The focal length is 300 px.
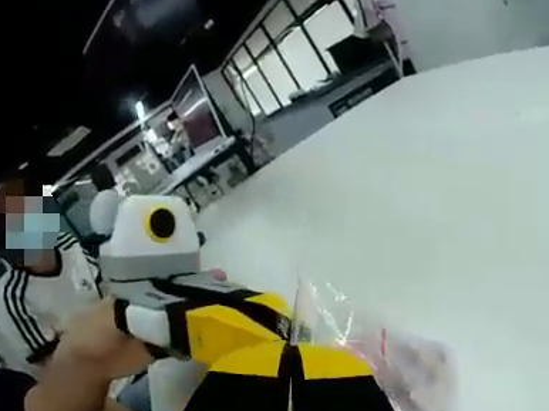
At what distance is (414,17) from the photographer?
203.5 cm

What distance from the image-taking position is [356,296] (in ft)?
0.802

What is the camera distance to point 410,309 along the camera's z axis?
0.198m

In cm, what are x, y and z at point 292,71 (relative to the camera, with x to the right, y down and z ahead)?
(29.5, -226.8, 473.4)

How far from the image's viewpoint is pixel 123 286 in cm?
19.4

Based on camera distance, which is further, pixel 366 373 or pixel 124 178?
pixel 124 178

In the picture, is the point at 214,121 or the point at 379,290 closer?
the point at 379,290

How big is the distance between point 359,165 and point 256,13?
15.957 feet

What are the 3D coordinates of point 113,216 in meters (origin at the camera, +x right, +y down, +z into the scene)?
(-0.129, 0.009, 0.216)

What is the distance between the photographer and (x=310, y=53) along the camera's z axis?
13.638 ft

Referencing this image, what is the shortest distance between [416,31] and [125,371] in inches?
114.19

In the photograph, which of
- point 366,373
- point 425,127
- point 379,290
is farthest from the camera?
point 425,127

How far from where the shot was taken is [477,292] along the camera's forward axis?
171 mm

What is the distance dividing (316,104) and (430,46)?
1.187 metres

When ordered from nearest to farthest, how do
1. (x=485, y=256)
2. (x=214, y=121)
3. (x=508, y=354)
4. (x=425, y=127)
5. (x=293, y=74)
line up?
(x=508, y=354), (x=485, y=256), (x=425, y=127), (x=214, y=121), (x=293, y=74)

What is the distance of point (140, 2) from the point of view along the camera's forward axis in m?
0.679

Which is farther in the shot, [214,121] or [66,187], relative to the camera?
[66,187]

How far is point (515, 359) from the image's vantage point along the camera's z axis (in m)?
0.112

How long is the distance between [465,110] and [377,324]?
467 mm

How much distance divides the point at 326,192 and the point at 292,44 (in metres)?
4.631

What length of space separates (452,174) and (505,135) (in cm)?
11.1

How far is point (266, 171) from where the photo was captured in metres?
0.882

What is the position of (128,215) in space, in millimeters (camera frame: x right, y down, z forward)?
(-112, 8, 212)
